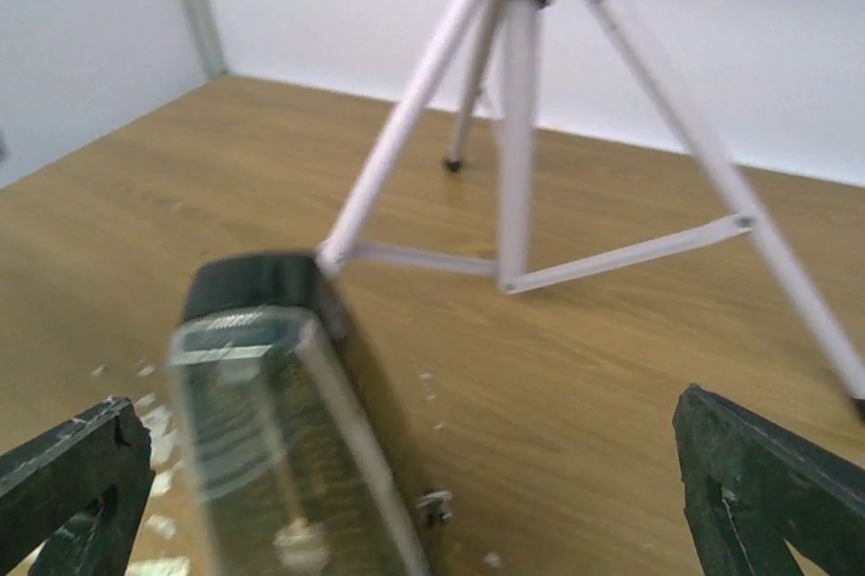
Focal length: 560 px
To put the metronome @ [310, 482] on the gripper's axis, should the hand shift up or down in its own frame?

Down.

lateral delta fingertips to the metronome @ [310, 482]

3 centimeters left.

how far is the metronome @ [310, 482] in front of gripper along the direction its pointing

4 centimeters.

